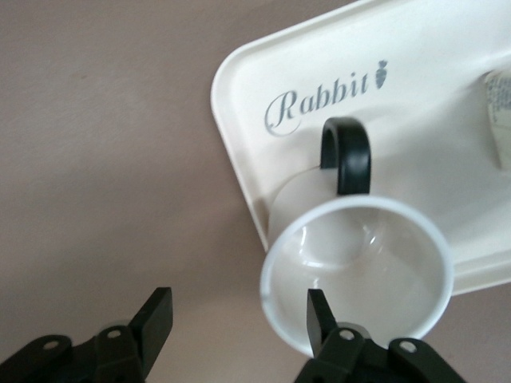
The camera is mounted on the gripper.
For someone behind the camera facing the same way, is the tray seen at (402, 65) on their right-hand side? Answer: yes
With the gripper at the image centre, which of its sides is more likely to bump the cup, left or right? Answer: right
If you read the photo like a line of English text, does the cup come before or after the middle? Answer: after
